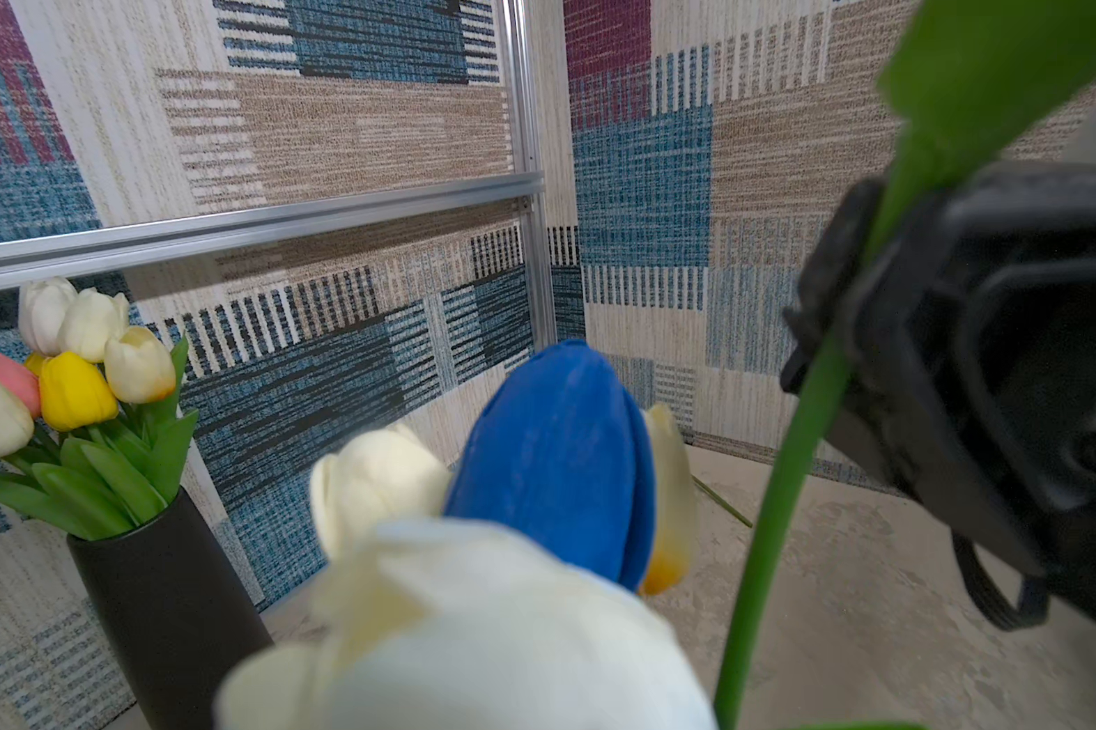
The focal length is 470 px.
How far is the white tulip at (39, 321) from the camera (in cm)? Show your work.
Actual size ≈ 4.4 cm
Endpoints: (32, 350), (52, 278)
Apparent size = √((52 - 32)² + (350 - 278)²) = 75 px
Depth = focal length × actual size / apparent size = 470 × 4.4 / 75 = 27.6 cm
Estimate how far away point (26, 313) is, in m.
0.288
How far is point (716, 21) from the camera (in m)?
0.557
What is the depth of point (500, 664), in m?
0.049
